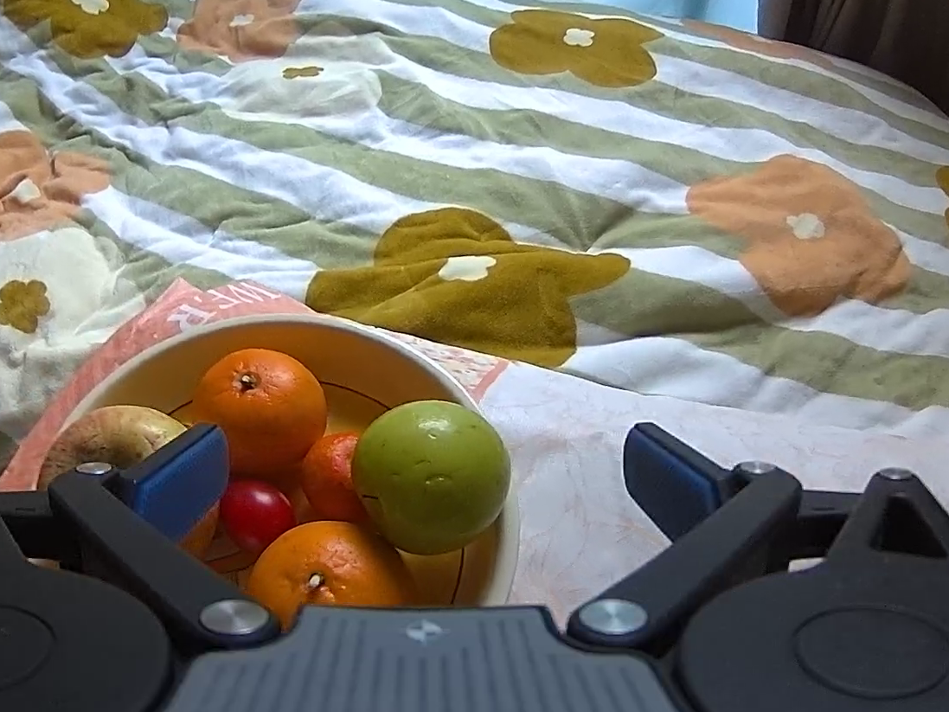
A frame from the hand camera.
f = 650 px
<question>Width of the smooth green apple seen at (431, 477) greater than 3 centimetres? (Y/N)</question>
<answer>Y</answer>
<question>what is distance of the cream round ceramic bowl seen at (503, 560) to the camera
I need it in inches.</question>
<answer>Approx. 8.3 inches</answer>
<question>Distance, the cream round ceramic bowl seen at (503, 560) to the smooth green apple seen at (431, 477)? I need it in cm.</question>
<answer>Approx. 4.4 centimetres</answer>
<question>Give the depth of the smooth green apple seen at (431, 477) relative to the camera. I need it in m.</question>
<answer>Approx. 0.200 metres</answer>
